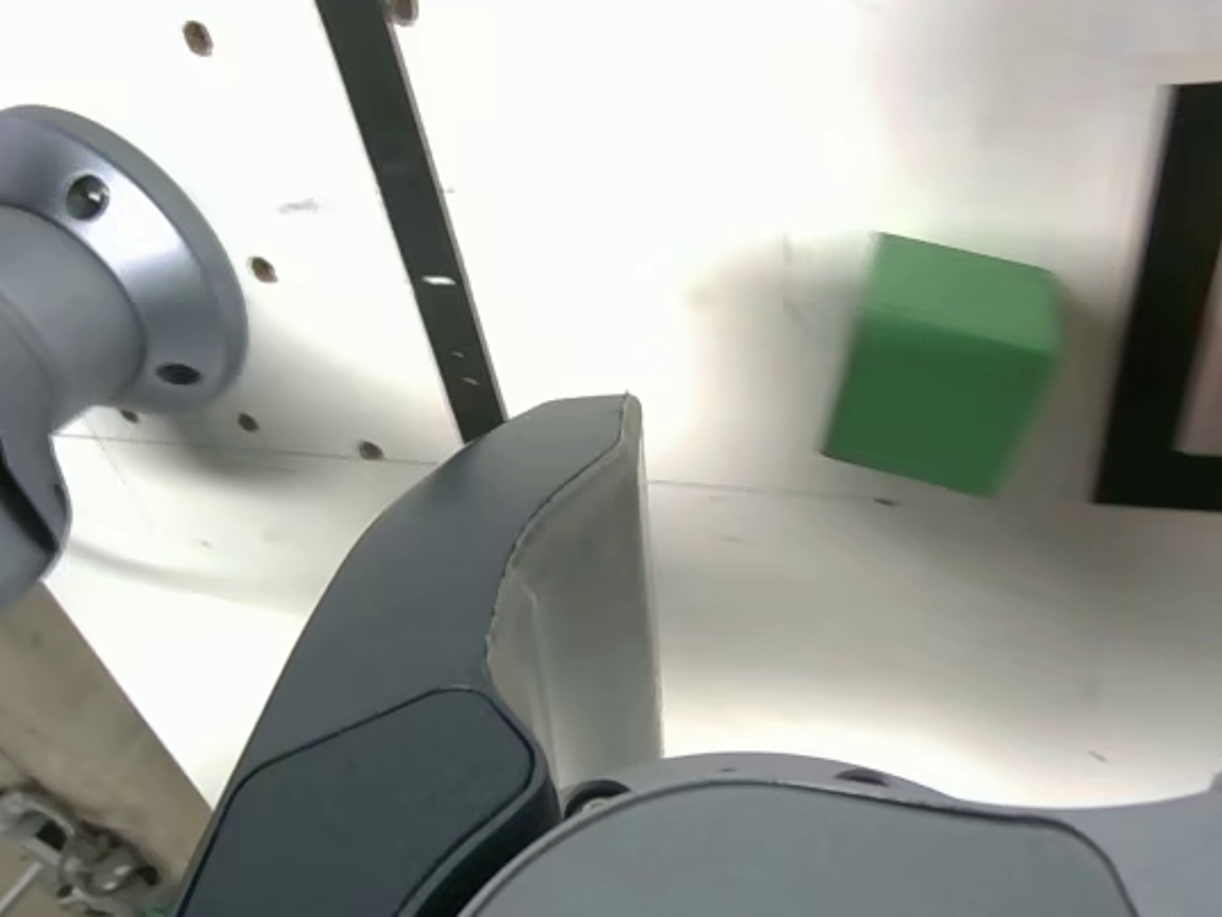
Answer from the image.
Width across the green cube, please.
I'd estimate 4.0 cm.

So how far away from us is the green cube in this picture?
I'd say 17.9 cm.

